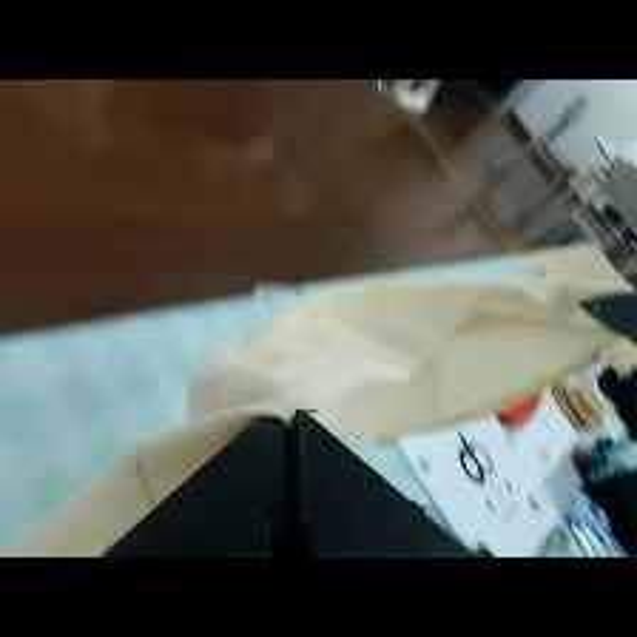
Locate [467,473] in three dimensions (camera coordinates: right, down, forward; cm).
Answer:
(27.3, 23.0, 109.3)

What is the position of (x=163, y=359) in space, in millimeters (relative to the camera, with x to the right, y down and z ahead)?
(-157, 35, 807)

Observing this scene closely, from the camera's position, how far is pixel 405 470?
99.1 centimetres

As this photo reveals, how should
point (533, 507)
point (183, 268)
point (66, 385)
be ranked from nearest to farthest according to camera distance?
1. point (66, 385)
2. point (183, 268)
3. point (533, 507)

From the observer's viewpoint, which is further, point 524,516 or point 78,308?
point 524,516

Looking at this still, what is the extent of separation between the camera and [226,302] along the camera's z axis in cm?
94.5

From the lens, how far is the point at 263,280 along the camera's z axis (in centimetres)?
108.0

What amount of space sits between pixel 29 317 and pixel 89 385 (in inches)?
3.85

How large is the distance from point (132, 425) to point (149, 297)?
0.661 ft

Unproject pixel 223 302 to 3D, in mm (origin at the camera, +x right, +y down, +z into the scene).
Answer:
(-101, -37, 941)

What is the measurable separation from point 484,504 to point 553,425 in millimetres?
414

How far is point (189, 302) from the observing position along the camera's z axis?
3.007 ft

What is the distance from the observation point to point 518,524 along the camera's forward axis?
1.098 metres

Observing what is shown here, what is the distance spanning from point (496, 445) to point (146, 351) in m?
0.690

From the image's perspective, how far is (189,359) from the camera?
83.6 centimetres

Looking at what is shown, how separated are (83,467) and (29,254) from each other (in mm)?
265

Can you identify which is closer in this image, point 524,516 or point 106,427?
point 106,427

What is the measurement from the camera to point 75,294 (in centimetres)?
78.8

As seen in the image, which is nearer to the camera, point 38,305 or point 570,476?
point 38,305

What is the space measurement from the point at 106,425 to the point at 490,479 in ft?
2.243

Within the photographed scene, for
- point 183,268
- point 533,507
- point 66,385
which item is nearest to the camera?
point 66,385

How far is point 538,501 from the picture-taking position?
1184 millimetres

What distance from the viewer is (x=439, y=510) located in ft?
3.238
